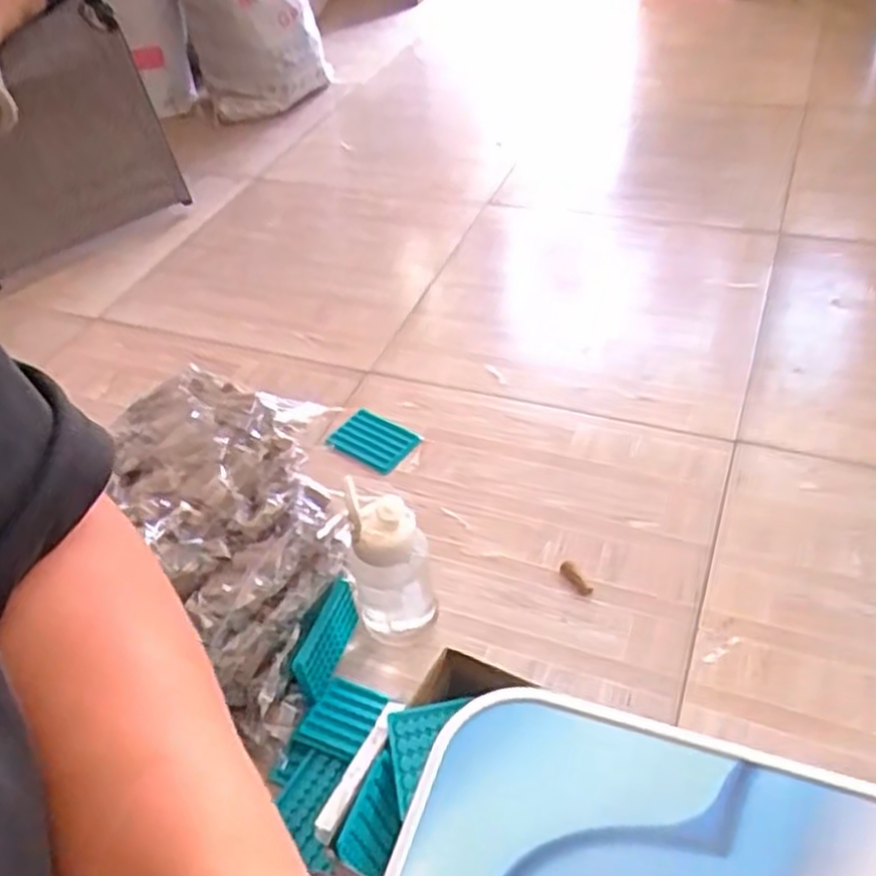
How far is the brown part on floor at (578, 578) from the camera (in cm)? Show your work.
Edges: (561, 563), (590, 595)
Actual size ≈ 5.5 cm
Size in pixels = √((590 - 561)² + (595 - 563)²) = 43 px
Focal length ≈ 800 px
Distance from the camera = focal length × actual size / size in pixels = 800 × 5.5 / 43 = 102.3 cm
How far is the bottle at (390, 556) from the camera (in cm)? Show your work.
Edges: (351, 478), (375, 635)
Actual size ≈ 18.0 cm
Size in pixels = √((375 - 351)² + (635 - 478)²) = 159 px
Distance from the camera = focal length × actual size / size in pixels = 800 × 18.0 / 159 = 90.6 cm
